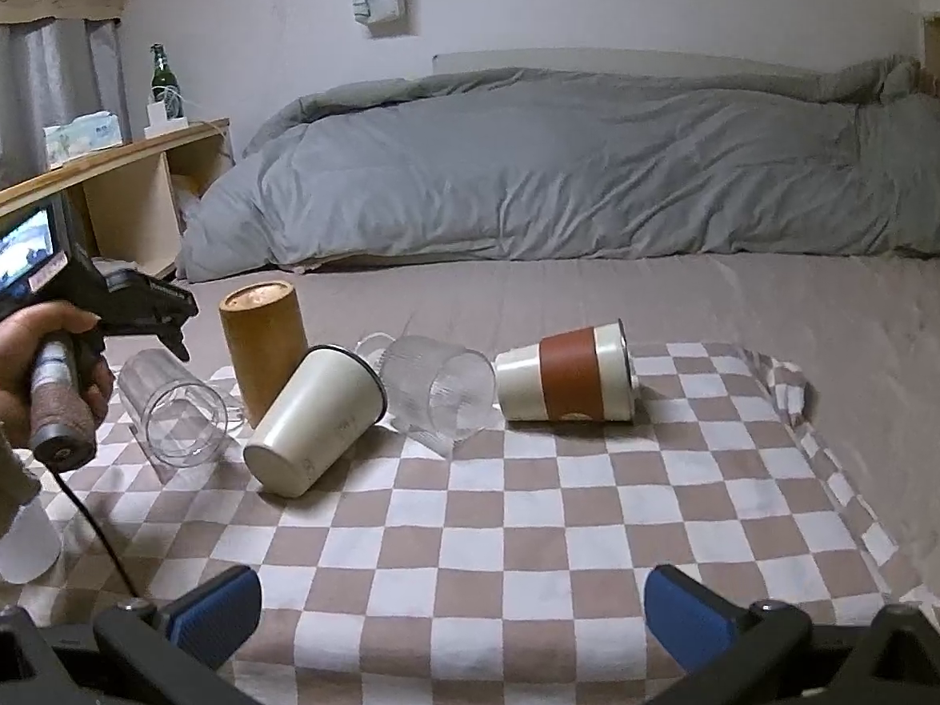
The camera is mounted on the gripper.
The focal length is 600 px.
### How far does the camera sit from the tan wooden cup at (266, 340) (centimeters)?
46.7 centimeters.

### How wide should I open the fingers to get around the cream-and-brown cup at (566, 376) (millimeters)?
69 millimeters.

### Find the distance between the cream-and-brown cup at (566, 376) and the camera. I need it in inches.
17.3 inches.

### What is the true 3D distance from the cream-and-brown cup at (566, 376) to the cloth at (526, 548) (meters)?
0.140 meters.

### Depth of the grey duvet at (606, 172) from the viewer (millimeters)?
1055 millimeters.

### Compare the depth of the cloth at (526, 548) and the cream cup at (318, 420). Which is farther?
The cream cup.

